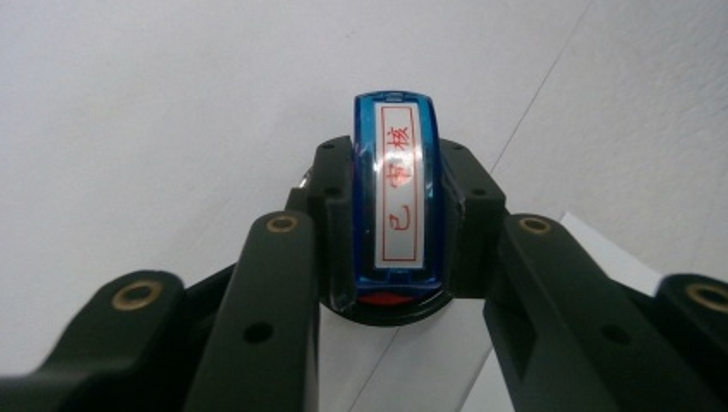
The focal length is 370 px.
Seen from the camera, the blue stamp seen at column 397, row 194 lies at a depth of 9.8 cm.
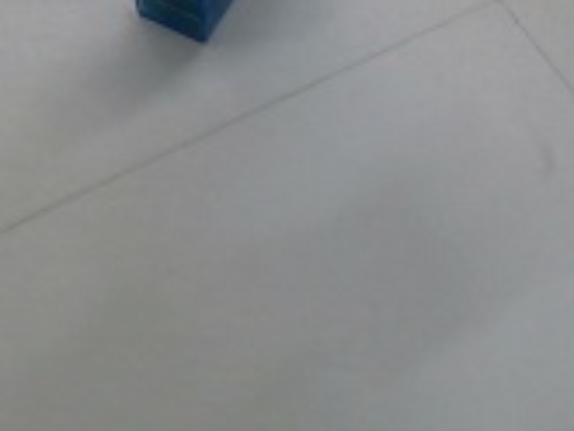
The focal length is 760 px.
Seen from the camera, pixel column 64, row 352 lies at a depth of 16.6 cm.
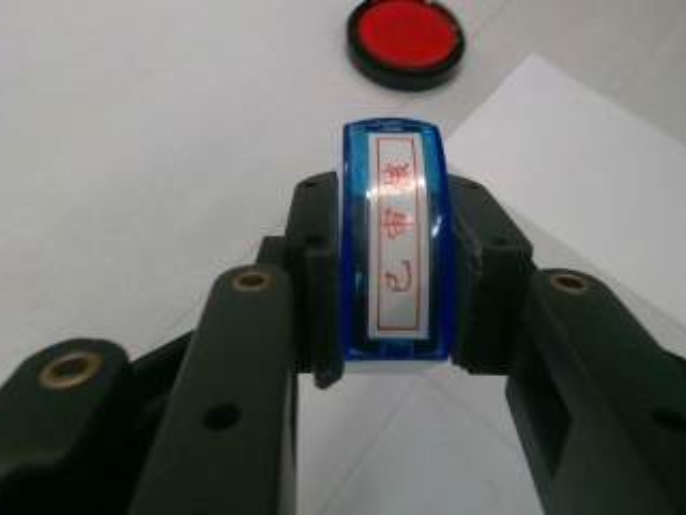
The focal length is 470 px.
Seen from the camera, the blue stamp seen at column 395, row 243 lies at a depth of 9.9 cm.
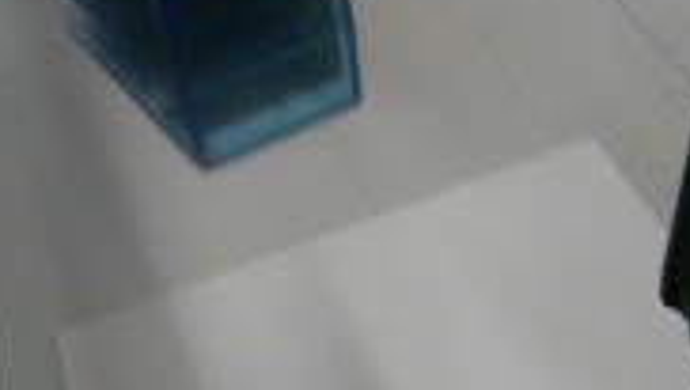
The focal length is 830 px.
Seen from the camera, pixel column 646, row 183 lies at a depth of 22.2 cm.
